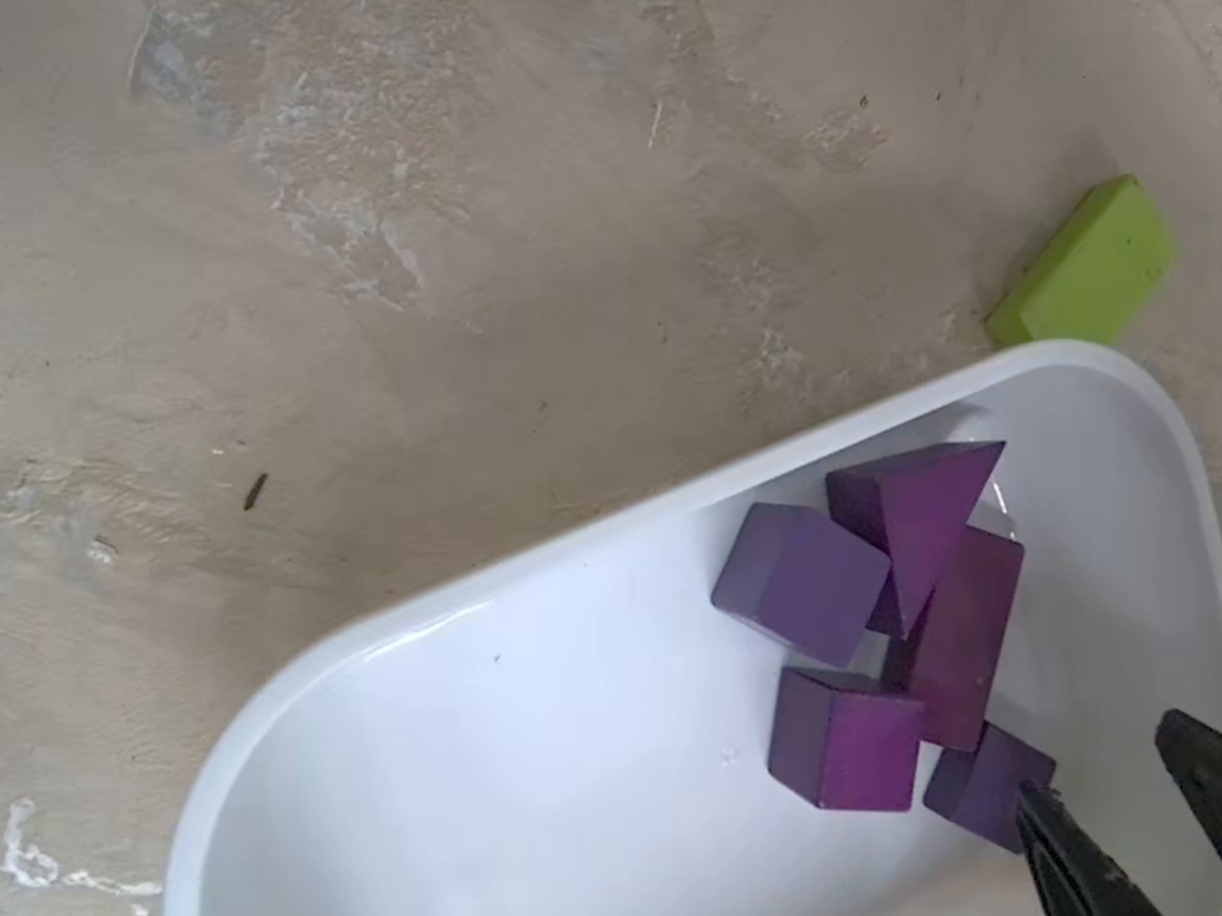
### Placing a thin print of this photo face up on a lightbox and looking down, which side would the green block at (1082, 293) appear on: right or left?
Right.

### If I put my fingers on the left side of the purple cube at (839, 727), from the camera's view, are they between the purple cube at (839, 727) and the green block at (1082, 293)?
No.

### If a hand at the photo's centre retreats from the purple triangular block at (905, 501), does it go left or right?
Left.

